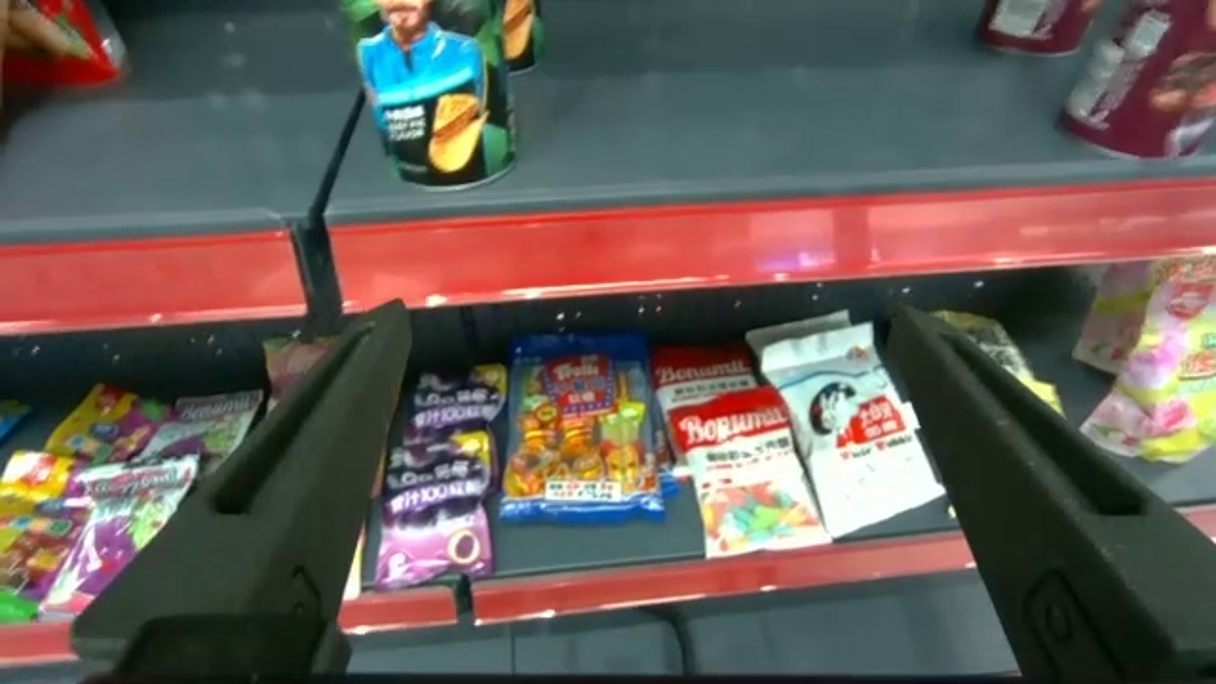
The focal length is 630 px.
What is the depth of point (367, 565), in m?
0.601
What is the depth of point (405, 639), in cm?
92.7
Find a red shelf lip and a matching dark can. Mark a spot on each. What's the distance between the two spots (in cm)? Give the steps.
Red shelf lip: at (441, 263), depth ≈ 29.0 cm
Matching dark can: at (1142, 101), depth ≈ 31.0 cm
Gap in the image plane ≈ 35.2 cm
Depth gap = 31.0 − 29.0 = 2.0 cm
Straight-line distance = √(gap in the image plane² + depth gap²) = √(35.2² + 2.0²) = 35.3 cm
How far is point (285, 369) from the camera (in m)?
0.748
